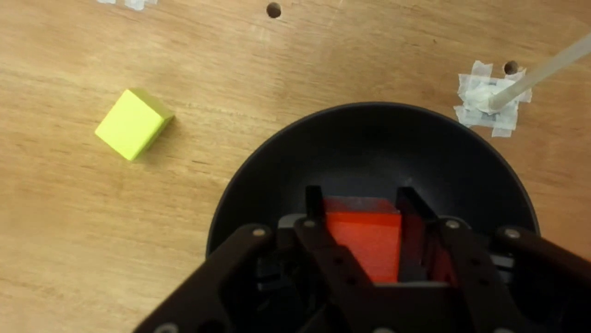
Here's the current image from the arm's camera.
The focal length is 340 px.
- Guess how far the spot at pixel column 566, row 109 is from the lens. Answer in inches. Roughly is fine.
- 9 inches.
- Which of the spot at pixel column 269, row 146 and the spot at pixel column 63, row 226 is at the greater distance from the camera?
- The spot at pixel column 63, row 226.
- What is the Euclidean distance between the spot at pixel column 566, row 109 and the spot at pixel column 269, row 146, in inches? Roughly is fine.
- 8 inches.
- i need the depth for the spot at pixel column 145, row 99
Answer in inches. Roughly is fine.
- 8 inches.
